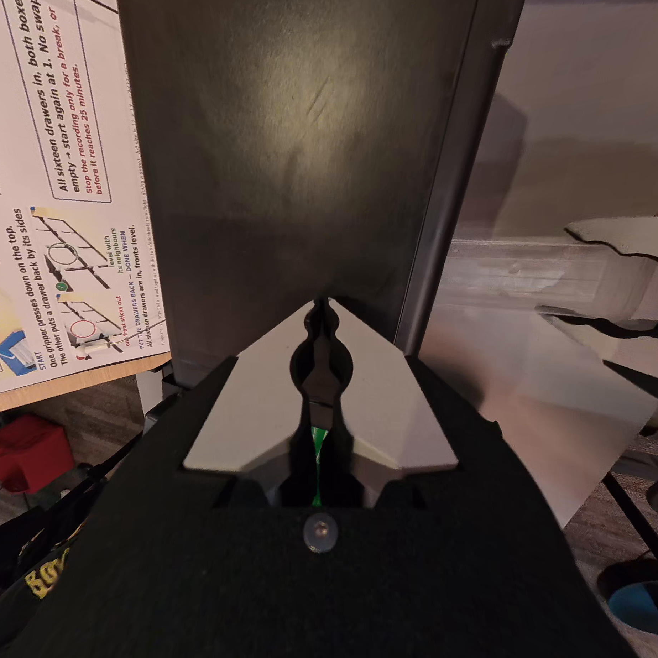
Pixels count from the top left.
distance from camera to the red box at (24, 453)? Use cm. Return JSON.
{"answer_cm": 169.2}
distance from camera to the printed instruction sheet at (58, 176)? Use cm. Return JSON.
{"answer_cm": 20.0}
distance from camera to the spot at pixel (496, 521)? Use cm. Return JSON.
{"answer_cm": 5.5}
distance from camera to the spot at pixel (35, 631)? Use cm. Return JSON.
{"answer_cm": 4.2}
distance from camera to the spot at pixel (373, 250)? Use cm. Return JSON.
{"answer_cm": 13.6}
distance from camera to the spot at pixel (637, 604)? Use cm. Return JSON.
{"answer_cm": 117.8}
